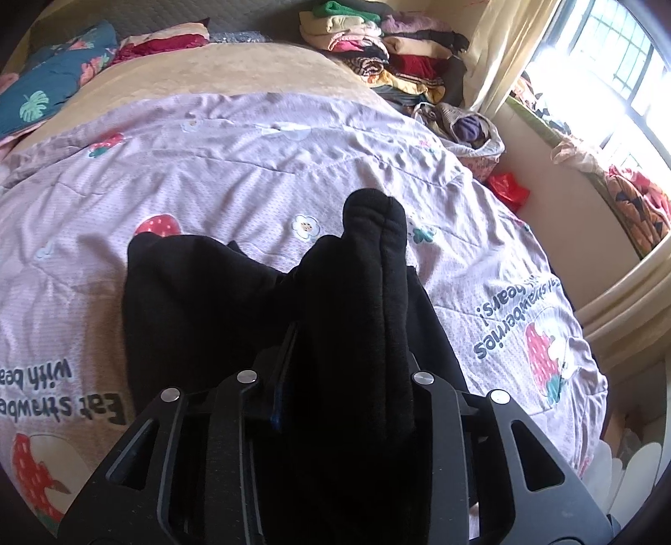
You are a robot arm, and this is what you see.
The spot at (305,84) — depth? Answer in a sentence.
From where the picture was taken, the spot at (305,84) is about 0.572 meters away.
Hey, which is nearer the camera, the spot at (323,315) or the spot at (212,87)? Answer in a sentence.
Between the spot at (323,315) and the spot at (212,87), the one that comes first in depth is the spot at (323,315).
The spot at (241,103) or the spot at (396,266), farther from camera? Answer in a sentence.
Measured from the camera, the farther of the spot at (241,103) and the spot at (396,266) is the spot at (241,103).
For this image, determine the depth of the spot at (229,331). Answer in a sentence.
From the viewpoint of this photo, the spot at (229,331) is 0.150 meters away.
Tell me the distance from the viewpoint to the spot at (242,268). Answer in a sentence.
Seen from the camera, the spot at (242,268) lies at a depth of 0.162 meters.
